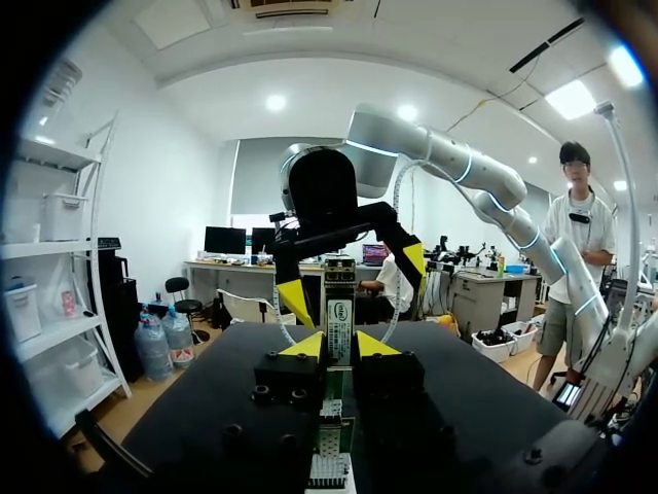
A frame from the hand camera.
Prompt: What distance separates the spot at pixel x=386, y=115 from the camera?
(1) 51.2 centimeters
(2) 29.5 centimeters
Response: 2

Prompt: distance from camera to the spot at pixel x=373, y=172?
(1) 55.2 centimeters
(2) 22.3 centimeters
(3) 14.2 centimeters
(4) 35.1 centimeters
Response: 4

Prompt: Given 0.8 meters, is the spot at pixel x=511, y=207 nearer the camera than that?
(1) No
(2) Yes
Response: 2

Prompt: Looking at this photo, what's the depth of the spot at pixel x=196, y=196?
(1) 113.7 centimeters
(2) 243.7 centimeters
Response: 2

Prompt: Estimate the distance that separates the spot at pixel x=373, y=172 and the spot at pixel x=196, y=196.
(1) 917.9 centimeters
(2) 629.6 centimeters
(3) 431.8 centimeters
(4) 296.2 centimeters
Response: 4

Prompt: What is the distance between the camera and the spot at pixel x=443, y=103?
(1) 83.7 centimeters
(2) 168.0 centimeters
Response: 2

